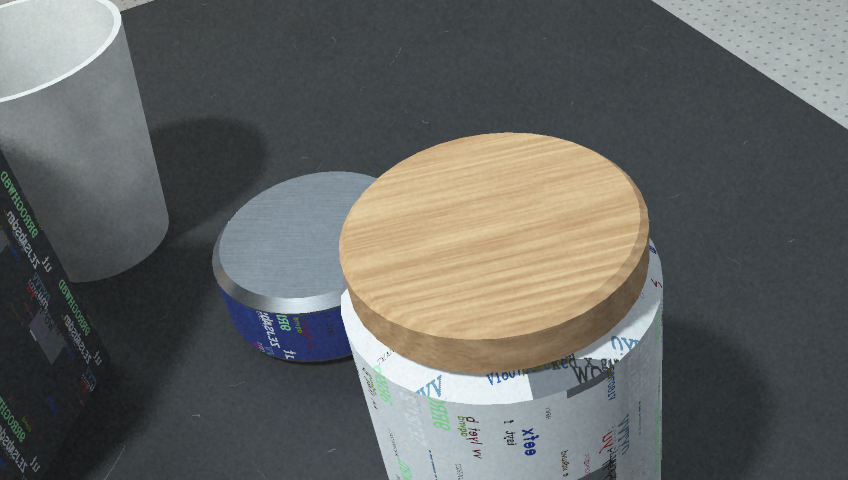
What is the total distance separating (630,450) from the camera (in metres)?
0.255

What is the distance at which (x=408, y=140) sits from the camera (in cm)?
49.8

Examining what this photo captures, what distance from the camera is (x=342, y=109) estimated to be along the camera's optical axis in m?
0.529

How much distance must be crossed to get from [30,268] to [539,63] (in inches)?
11.32

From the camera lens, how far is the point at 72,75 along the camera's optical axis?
383 mm

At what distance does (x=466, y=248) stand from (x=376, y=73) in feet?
1.086

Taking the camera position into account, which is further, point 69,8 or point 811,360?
point 69,8

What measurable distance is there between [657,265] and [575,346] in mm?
40

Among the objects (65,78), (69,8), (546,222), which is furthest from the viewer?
(69,8)

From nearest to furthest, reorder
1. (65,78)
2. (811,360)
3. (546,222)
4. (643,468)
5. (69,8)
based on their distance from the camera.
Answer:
(546,222)
(643,468)
(811,360)
(65,78)
(69,8)

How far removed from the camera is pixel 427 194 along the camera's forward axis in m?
0.253

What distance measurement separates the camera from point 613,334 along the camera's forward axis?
0.230 m

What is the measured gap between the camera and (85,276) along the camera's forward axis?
1.475 feet

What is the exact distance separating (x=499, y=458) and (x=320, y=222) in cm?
18.5

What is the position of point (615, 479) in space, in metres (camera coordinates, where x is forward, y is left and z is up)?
(0.257, -0.049, -0.062)

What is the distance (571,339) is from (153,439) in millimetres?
213

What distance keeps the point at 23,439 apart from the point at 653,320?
0.238 m

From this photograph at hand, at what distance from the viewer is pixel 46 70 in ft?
1.500

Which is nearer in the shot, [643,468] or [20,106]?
[643,468]

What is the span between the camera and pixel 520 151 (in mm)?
261

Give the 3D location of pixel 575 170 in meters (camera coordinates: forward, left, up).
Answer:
(0.252, -0.038, 0.018)

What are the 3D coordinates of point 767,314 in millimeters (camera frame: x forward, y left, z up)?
(378, -130, -28)
